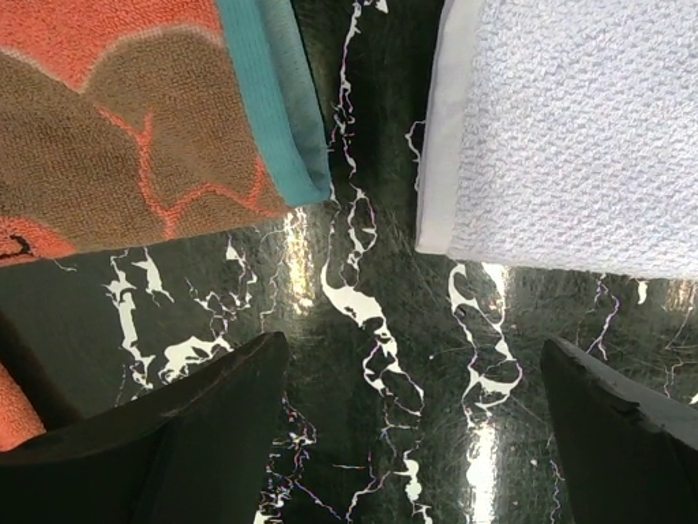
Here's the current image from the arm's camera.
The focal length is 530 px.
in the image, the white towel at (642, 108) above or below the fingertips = above
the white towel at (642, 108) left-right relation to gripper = right
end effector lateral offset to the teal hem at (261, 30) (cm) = 5.0 to the left
